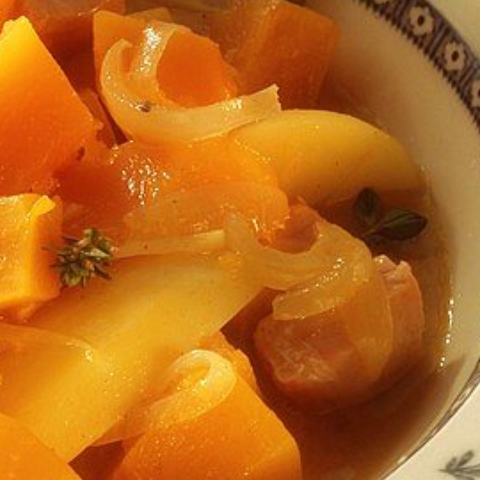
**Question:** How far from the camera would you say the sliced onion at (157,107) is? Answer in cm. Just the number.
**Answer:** 56.9

